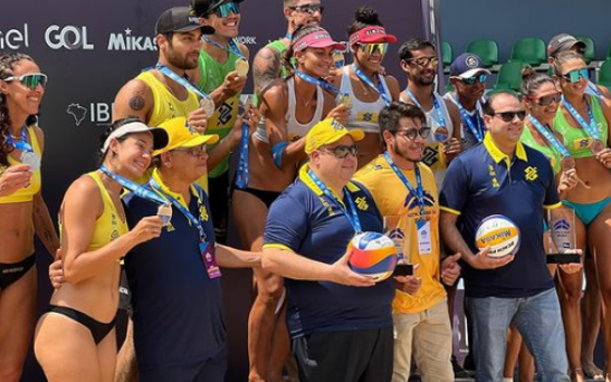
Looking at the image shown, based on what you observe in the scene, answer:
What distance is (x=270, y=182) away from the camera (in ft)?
19.6

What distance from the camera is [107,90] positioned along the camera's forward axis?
20.8ft

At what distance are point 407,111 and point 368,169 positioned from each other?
0.40 m

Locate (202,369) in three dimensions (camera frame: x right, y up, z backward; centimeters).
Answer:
(-49, -85, -466)

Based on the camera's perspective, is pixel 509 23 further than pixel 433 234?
Yes

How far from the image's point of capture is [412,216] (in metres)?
5.46

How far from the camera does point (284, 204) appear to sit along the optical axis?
4.91 meters

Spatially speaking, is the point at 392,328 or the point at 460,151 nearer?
the point at 392,328

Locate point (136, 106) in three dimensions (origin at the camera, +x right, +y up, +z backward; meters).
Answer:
(-0.92, 0.46, -5.33)

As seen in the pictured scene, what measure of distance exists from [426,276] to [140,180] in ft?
5.47

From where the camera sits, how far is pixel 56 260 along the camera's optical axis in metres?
4.62

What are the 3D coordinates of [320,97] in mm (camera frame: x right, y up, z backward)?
(89, 576, -5988)

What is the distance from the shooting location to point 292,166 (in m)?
6.00

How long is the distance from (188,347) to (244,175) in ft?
5.30

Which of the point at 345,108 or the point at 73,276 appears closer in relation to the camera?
the point at 73,276

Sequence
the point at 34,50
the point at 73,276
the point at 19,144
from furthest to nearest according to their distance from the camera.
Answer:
the point at 34,50
the point at 19,144
the point at 73,276

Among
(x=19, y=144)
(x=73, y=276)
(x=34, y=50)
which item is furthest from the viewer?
(x=34, y=50)

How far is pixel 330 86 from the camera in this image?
19.5 ft

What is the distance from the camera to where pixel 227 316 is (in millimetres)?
6625

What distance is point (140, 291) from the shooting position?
4605mm

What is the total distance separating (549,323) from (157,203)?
8.00 feet

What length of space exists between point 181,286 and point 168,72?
1.51 metres

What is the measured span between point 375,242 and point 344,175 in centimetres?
53
